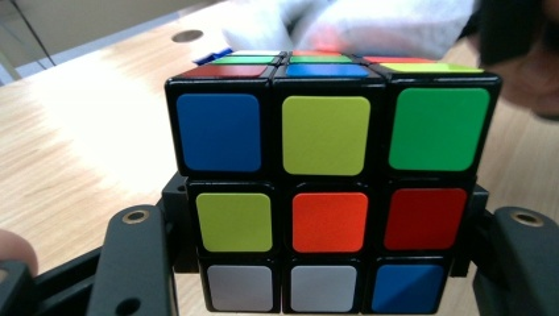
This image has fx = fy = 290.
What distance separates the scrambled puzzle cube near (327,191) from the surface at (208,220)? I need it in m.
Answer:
0.029 meters
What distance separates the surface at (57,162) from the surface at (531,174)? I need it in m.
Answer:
0.381 meters
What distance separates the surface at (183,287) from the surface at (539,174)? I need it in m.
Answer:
0.252 meters
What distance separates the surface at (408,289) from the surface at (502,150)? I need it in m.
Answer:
0.209 meters
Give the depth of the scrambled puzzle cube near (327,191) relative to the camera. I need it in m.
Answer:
0.065 meters
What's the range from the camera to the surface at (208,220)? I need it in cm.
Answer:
7.0 centimeters
